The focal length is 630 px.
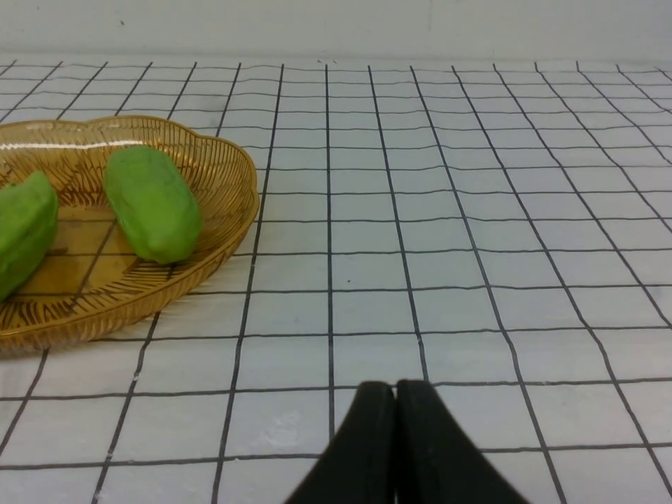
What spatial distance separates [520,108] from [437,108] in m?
0.085

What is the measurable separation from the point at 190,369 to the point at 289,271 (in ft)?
0.317

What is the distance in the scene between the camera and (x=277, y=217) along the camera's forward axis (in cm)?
45.8

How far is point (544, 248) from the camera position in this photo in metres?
0.424

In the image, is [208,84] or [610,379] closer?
[610,379]

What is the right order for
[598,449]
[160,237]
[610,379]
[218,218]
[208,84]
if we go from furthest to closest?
[208,84] > [218,218] > [160,237] > [610,379] > [598,449]

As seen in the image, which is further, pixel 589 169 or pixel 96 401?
pixel 589 169

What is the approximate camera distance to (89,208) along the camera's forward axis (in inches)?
18.21

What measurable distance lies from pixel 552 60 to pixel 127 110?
1.590 feet

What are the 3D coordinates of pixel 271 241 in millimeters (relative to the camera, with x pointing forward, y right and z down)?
(431, -43, -7)

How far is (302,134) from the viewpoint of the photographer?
22.71 inches

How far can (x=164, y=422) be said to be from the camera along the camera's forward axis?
0.302 m

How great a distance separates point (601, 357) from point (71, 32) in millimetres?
679

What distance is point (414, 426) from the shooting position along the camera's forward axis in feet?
0.310

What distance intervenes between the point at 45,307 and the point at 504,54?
0.589 m

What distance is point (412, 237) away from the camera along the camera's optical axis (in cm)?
43.5

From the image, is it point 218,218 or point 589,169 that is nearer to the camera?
point 218,218

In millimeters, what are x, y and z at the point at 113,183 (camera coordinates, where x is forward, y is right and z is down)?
(410, -139, -43)

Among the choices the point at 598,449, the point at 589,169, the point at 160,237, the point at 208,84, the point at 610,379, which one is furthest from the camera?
the point at 208,84

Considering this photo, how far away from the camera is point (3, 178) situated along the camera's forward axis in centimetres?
47.4

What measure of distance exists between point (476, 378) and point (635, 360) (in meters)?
0.091

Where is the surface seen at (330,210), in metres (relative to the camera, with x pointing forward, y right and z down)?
(0.466, -0.004, -0.031)

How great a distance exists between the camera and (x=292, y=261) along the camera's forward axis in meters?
0.412
